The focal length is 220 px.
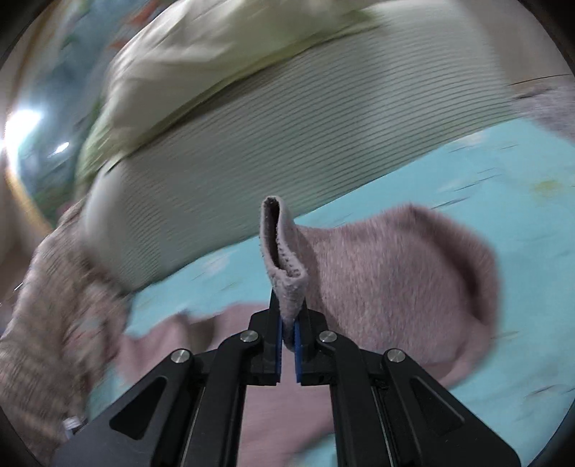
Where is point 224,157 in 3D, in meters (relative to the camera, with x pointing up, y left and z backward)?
(0.141, 0.111, -0.378)

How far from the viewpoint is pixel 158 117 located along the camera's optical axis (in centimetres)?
32.6

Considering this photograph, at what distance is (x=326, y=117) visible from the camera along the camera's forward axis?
335mm

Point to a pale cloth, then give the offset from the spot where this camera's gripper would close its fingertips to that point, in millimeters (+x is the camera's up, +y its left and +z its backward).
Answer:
[223, 54], offset (334, 103, -132)

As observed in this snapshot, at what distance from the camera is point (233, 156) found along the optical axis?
1.237 feet

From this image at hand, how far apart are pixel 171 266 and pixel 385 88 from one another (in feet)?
2.151

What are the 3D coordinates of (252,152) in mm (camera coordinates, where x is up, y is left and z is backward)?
(147, 59, -373)

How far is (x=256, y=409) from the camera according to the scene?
0.220 metres

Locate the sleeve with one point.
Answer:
(395, 272)

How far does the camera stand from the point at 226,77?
11.82 inches

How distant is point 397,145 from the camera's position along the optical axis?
343mm

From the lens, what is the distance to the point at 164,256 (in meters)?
0.532

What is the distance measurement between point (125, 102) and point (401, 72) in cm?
52.6

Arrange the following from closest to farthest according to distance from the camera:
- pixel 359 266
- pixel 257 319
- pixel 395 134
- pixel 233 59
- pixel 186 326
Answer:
pixel 257 319 → pixel 359 266 → pixel 233 59 → pixel 395 134 → pixel 186 326

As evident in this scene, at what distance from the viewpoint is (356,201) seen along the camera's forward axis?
1.192ft

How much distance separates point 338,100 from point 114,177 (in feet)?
1.661

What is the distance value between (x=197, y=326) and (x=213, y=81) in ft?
1.505

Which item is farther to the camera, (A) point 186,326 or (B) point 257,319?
(A) point 186,326

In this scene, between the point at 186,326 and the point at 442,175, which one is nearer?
the point at 442,175
